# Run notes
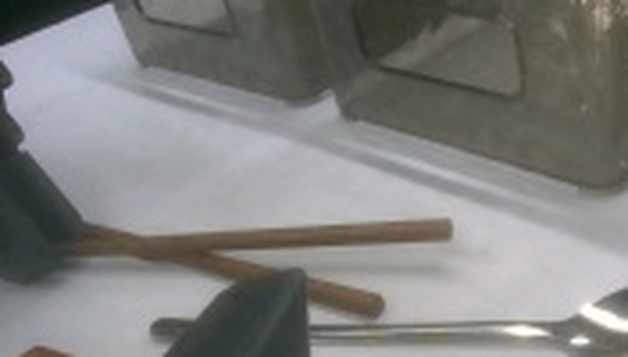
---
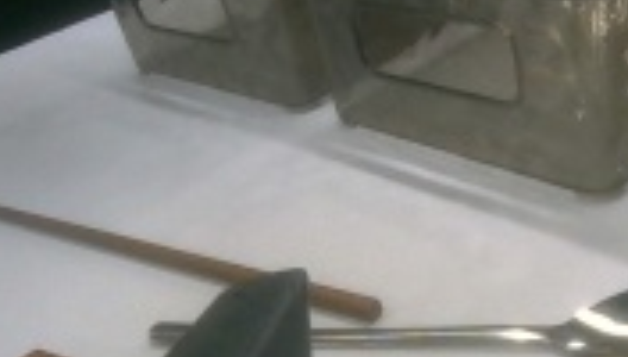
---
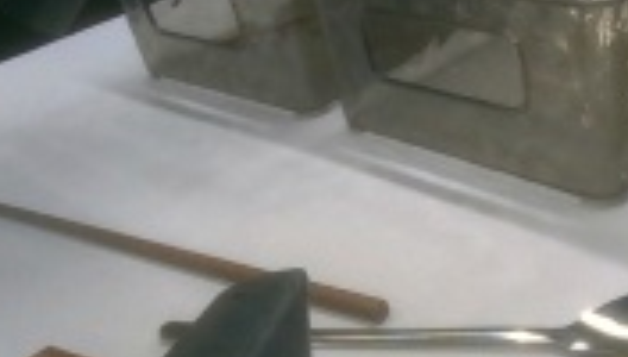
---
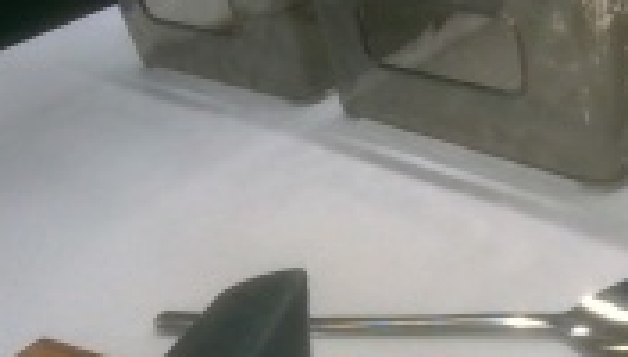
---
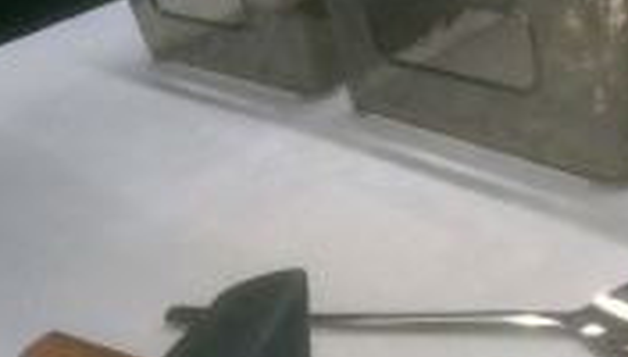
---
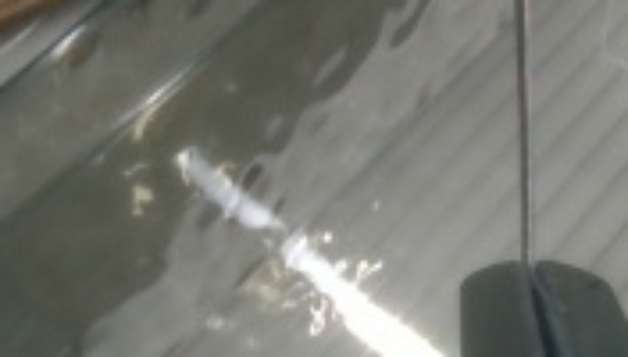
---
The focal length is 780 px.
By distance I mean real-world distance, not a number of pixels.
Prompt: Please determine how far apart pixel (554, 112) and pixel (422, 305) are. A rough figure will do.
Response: I get 7 centimetres.

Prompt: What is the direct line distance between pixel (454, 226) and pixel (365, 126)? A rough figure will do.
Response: My estimate is 4 centimetres.

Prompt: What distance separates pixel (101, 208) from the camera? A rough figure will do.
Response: It's about 17 centimetres away.

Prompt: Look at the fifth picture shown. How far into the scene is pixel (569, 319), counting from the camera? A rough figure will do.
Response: Close to 22 centimetres.

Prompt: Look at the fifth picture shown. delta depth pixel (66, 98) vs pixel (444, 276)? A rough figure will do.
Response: About 22 centimetres further away.

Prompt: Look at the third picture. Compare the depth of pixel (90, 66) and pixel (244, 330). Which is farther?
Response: Pixel (90, 66) is more distant.

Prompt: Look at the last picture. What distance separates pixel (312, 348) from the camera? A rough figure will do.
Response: 20 centimetres, roughly.

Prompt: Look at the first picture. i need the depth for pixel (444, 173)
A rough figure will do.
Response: Approximately 31 centimetres.

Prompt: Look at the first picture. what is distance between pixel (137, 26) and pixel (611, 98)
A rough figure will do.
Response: ~29 centimetres

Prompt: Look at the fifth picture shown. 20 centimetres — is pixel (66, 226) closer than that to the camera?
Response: Nope.

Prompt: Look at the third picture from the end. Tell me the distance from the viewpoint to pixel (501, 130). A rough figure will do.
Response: 29 centimetres.

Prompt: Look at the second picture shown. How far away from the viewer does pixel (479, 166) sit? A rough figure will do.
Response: Its depth is about 31 centimetres.

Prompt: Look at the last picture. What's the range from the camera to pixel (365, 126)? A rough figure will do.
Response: Somewhere near 22 centimetres.

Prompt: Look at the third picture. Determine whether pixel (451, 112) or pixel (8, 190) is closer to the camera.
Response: Pixel (451, 112) is closer.

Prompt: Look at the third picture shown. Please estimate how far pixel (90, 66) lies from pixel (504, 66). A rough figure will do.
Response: About 31 centimetres, straight-line.

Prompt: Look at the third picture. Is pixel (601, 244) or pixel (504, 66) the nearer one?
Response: pixel (601, 244)

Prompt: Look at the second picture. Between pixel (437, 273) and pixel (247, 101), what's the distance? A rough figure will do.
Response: roughly 19 centimetres

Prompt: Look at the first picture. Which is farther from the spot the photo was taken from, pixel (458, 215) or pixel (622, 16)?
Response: Pixel (458, 215), by depth.

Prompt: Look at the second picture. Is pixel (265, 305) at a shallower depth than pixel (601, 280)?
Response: Yep.

